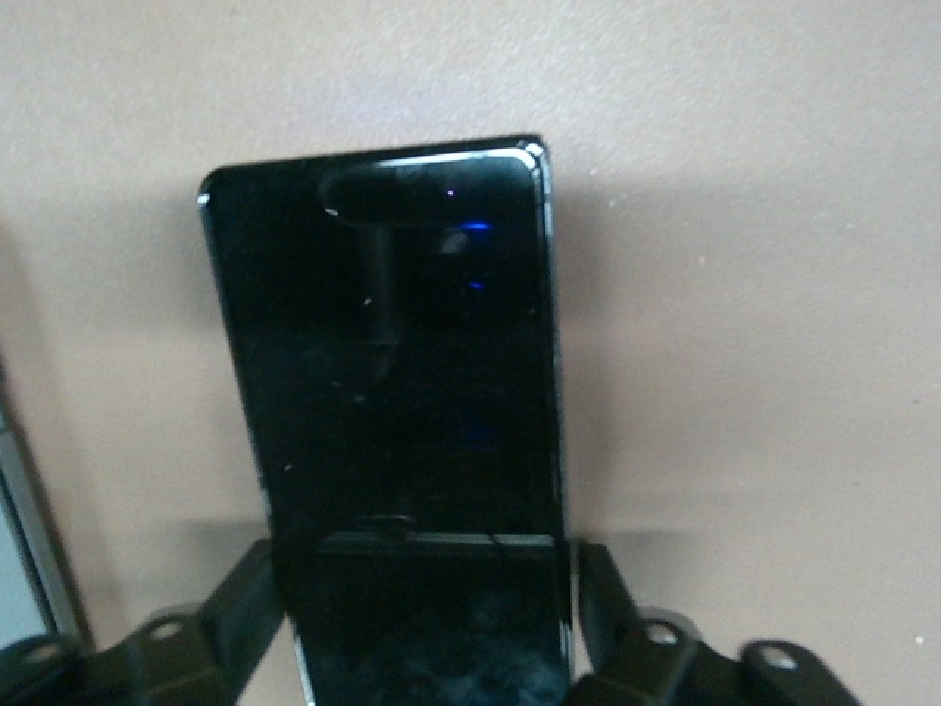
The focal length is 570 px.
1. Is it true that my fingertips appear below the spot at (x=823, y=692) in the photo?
no
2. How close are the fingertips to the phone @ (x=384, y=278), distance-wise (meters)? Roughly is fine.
0.09 meters
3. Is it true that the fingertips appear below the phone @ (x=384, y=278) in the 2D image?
yes
